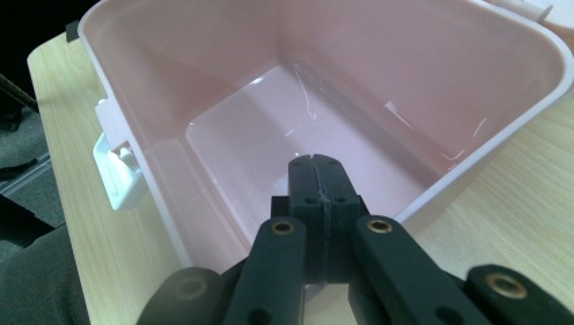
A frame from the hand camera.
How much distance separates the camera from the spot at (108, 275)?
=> That's 23 centimeters.
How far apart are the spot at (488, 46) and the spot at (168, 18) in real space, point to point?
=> About 20 centimeters apart.
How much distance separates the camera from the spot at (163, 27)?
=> The camera is 22 centimeters from the spot at (163, 27).
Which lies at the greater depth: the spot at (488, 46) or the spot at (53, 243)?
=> The spot at (53, 243) is further.
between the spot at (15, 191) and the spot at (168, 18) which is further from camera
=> The spot at (15, 191) lies farther out.
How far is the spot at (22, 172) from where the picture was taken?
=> 116 centimeters, roughly.
